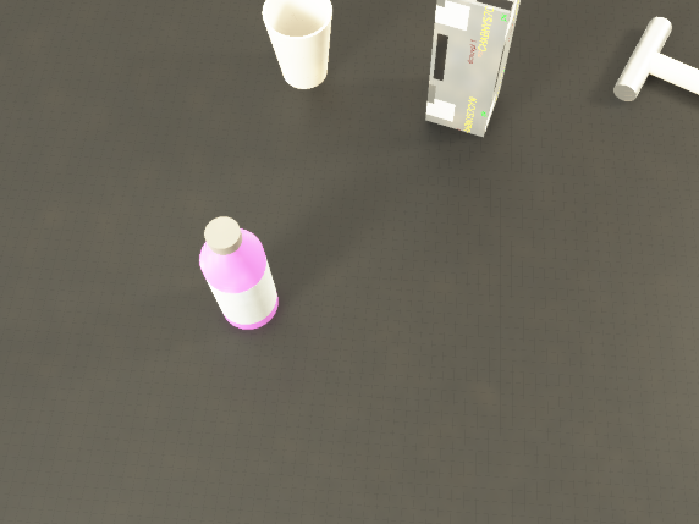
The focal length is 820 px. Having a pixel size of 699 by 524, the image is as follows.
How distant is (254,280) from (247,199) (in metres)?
0.18

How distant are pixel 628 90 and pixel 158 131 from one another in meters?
0.53

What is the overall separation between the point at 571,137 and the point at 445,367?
30.5 cm

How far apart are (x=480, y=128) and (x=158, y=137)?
36.0 cm

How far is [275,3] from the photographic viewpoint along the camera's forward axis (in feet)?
2.88

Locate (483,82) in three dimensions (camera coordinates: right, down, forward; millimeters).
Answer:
(135, -182, 822)

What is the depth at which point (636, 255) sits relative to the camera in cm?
84.5

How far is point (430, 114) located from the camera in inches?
35.63

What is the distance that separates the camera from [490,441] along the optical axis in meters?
0.77

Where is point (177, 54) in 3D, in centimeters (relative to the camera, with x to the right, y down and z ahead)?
(-20.2, -24.5, 96.7)

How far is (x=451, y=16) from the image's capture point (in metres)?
0.75

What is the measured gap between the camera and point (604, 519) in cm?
74.0

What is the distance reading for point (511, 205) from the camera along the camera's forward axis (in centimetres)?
87.3

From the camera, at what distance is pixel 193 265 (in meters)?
0.86

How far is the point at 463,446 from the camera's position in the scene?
0.77 metres

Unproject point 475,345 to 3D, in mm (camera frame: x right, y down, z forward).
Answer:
(126, 83, 811)

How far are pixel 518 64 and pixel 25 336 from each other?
617 millimetres
